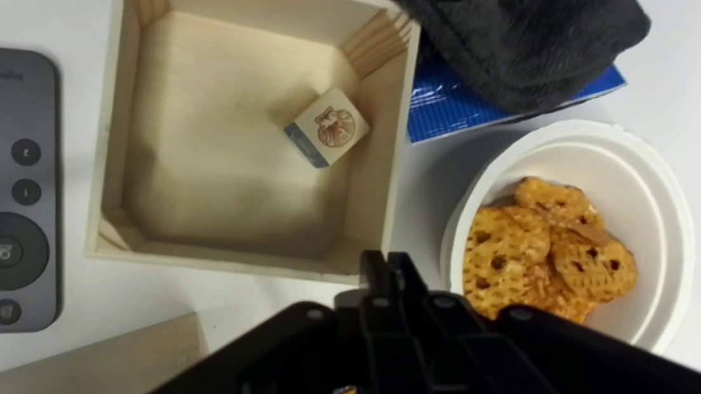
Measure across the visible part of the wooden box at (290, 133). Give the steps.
Physical size ≈ 13.0 cm
Endpoints: (102, 115), (402, 145)
Apparent size = √((402 − 102)² + (145 − 115)²) = 301 px
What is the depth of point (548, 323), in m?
0.116
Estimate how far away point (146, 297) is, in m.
0.252
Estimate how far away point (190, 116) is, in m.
0.249
